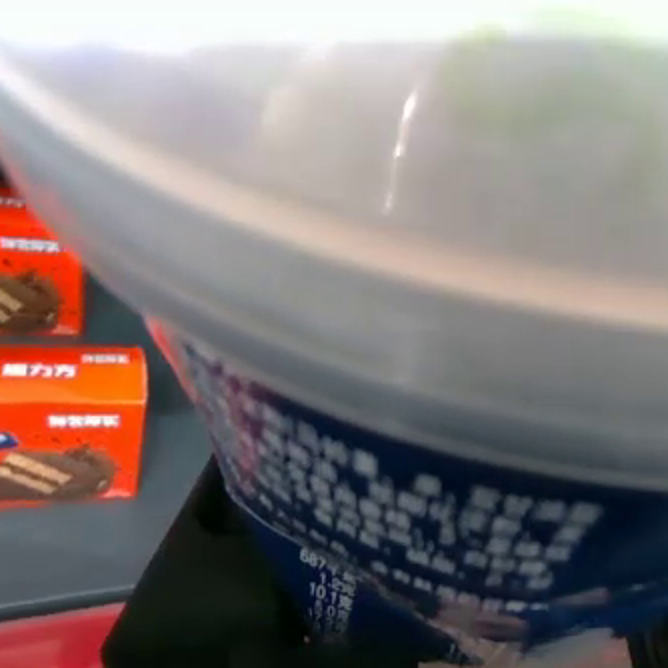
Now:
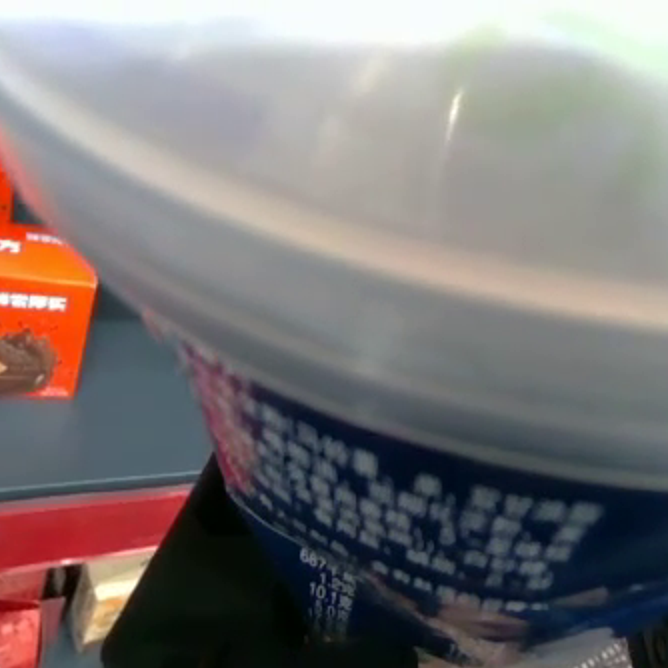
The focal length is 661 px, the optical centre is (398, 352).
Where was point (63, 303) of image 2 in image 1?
[115, 419]
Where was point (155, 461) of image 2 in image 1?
hidden
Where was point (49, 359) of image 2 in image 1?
[108, 467]
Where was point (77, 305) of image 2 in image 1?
[129, 420]
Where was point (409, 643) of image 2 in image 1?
on the gripper
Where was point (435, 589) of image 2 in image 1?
on the gripper
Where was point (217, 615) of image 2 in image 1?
on the gripper
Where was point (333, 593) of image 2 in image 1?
on the gripper
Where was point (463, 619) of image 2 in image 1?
on the gripper
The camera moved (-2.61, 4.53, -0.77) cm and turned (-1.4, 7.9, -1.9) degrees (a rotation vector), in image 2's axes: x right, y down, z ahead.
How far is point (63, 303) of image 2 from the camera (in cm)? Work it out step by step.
Same point in image 1: (115, 419)
Lens distortion: small
With the camera's turn undone = (115, 419) rotated by (1.4, -7.9, 1.9) degrees = (-2, 395)
Shift in y = 395 - 303 = 92 px
Pixels from centre = 395 - 352 = 43 px
Depth = (focal length × move down - pixels from centre × move ahead) / shift = (661 × 4.53 - 43 × (-0.77)) / 92 = (2994.33 - (-33.11)) / 92 = 3027.44 / 92 = 32.9 cm
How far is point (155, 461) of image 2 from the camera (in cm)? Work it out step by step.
Same point in image 1: hidden, so can't triangulate
Depth by eye ≈ 38.6 cm
